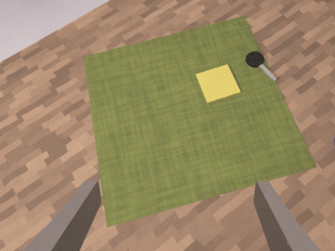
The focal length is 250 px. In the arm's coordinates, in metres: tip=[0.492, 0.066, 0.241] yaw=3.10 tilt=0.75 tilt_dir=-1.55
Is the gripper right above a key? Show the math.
Key: pixel (258, 62)
Where the gripper would land, going straight down: (192, 212)
Offset right in the picture ≈ 0.102 m
Offset up in the picture ≈ 0.215 m
Picture right, in the arm's axes = (cos(yaw), sin(yaw)) = (cos(3.10), sin(3.10)) = (-0.999, 0.042)
Picture up, in the arm's axes = (-sin(yaw), cos(yaw)) = (-0.042, -0.999)
Move = offset right × picture right + offset up × picture up = 0.102 × (-0.999, 0.042) + 0.215 × (-0.042, -0.999) = (-0.111, -0.211) m
New position = tip + move = (0.492, 0.066) + (-0.111, -0.211) = (0.381, -0.145) m
Distance to move = √((-0.111)² + (-0.211)²) = 0.238 m
Lined up (within 0.02 m)? 0.238 ≥ 0.02, so no
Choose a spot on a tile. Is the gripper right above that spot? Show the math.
Tile: pixel (218, 83)
Where the gripper would land, going straight down: (192, 212)
Offset right in the picture ≈ 0.039 m
Offset up in the picture ≈ 0.182 m
Picture right, in the arm's axes = (cos(yaw), sin(yaw)) = (cos(3.10), sin(3.10)) = (-0.999, 0.042)
Picture up, in the arm's axes = (-sin(yaw), cos(yaw)) = (-0.042, -0.999)
Move = offset right × picture right + offset up × picture up = 0.039 × (-0.999, 0.042) + 0.182 × (-0.042, -0.999) = (-0.047, -0.180) m
New position = tip + move = (0.492, 0.066) + (-0.047, -0.180) = (0.445, -0.114) m
Distance to move = √((-0.047)² + (-0.180)²) = 0.186 m
Lined up (within 0.02 m)? 0.186 ≥ 0.02, so no
